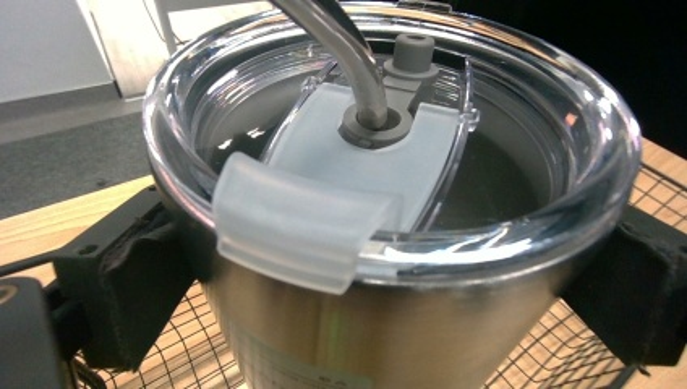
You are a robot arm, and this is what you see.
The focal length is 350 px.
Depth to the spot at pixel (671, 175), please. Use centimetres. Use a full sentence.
The spot at pixel (671, 175) has a depth from the camera of 37.2cm.

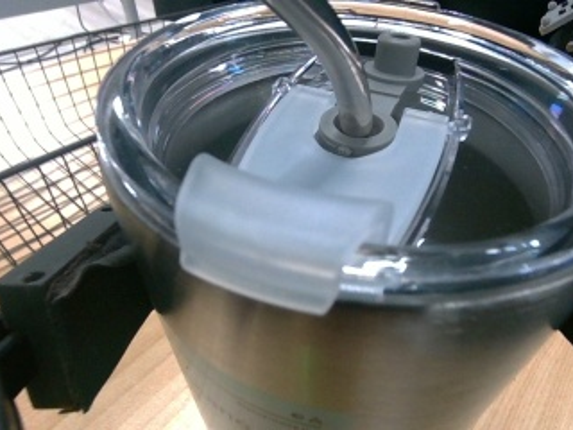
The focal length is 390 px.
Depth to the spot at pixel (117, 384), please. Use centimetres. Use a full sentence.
The spot at pixel (117, 384) has a depth from the camera of 20.1cm.

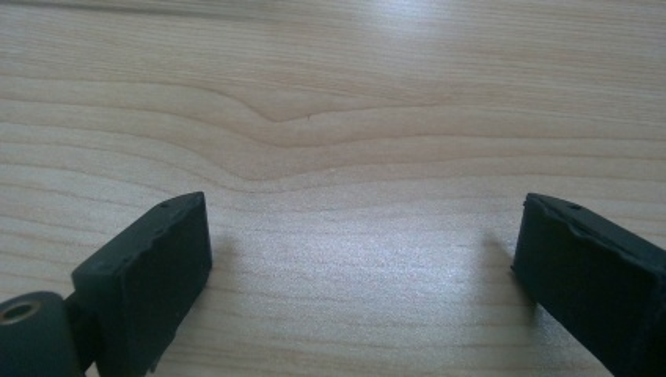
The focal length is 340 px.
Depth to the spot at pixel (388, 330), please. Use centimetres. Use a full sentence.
The spot at pixel (388, 330) has a depth from the camera of 9.4cm.

